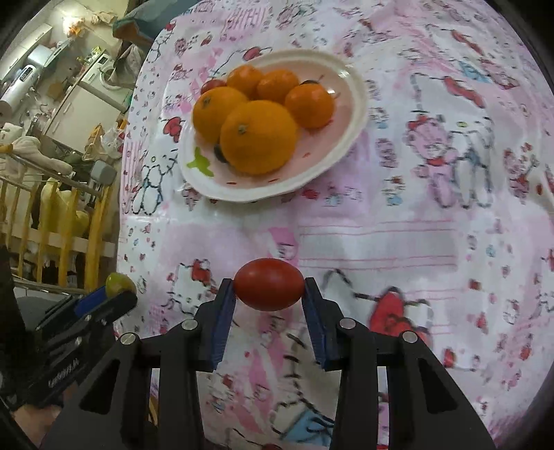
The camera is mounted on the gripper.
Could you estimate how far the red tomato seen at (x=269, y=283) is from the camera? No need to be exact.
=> Around 4 in.
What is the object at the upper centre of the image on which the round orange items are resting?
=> It is a white plate.
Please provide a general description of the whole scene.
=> A table covered with a floral-patterned cloth holds a white plate containing several round orange fruits or vegetables. A black gripper in the foreground grasps a round, glossy red item, and another black gripper is partly visible at the left beside a small yellow item. Part of a wooden chair and some cluttered surroundings can be seen beyond the edge of the table.
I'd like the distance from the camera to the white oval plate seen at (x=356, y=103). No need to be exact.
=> Maybe 6 in.
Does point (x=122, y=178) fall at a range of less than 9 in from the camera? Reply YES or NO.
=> NO
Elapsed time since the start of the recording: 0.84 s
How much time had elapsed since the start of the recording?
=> The elapsed time was 0.84 s.
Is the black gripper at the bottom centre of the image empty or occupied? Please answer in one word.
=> Occupied
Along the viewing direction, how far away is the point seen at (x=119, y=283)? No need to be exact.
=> It's about 6 in away.
